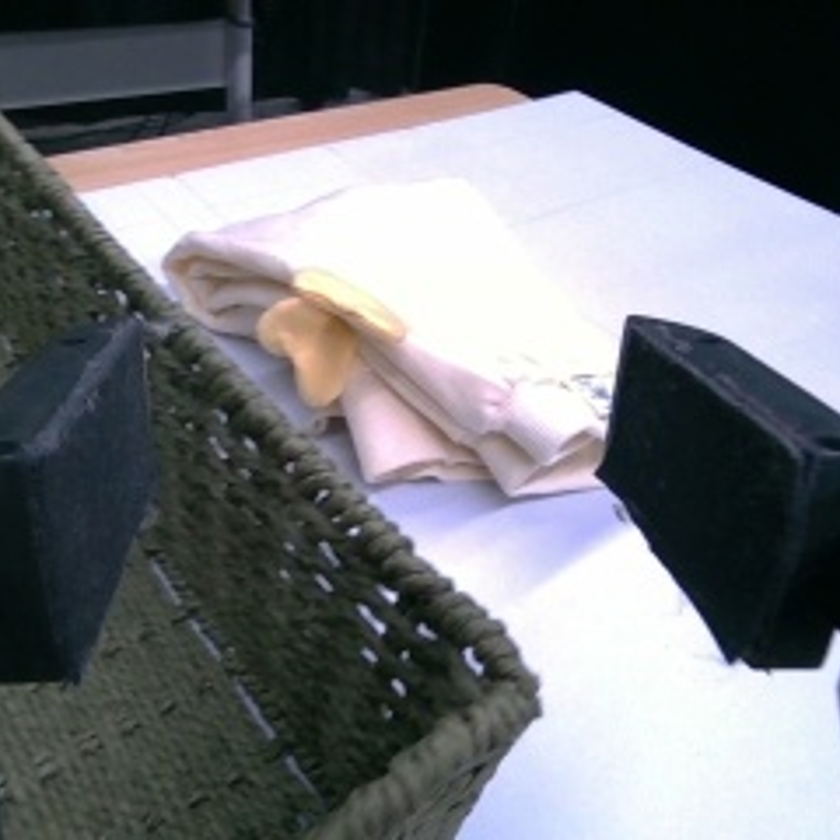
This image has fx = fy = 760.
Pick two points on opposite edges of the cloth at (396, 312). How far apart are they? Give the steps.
Real size ≈ 17.3 cm
Endpoints: (290, 210), (581, 488)
Apparent size = √((581 − 290)² + (488 − 210)²) = 402 px
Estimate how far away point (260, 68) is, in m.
1.859
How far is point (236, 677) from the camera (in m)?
0.230
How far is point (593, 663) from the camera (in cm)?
24.8
